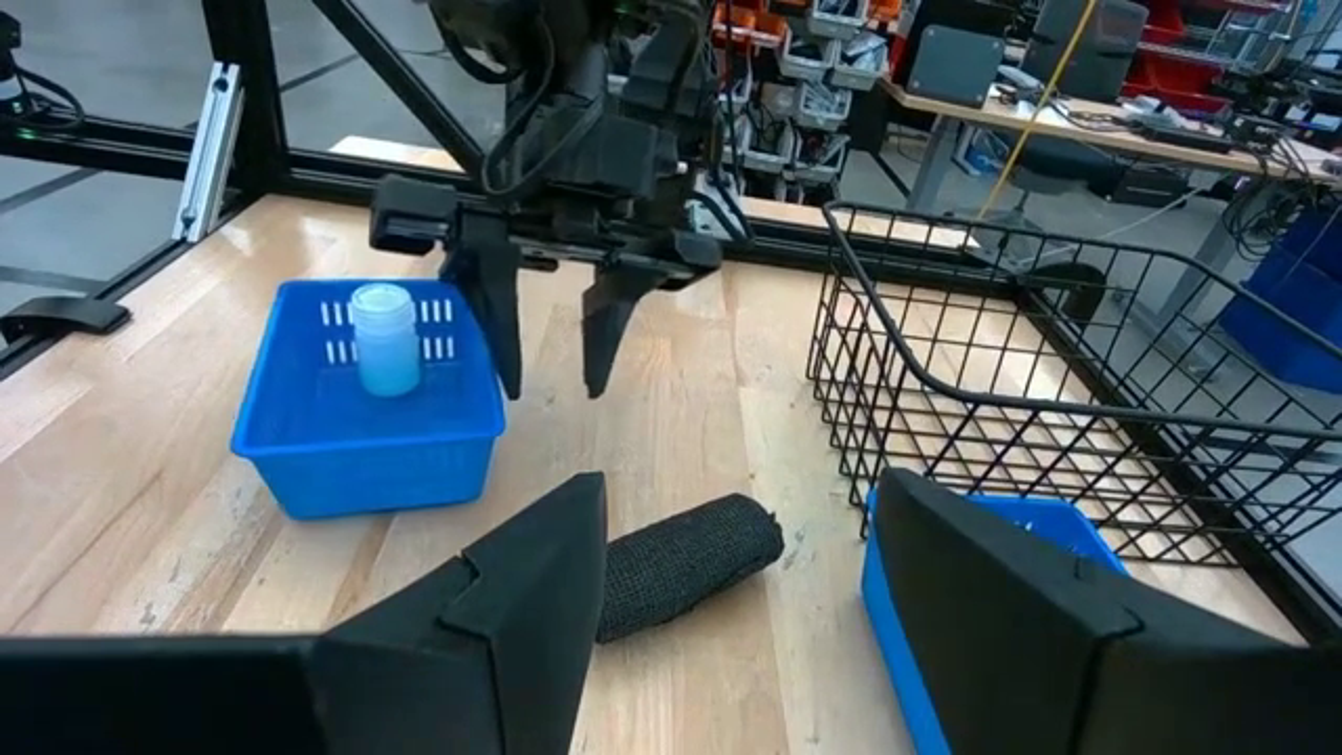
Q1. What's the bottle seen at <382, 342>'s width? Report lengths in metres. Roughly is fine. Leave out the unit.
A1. 0.03

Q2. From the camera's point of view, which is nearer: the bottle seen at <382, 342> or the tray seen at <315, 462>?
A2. tray

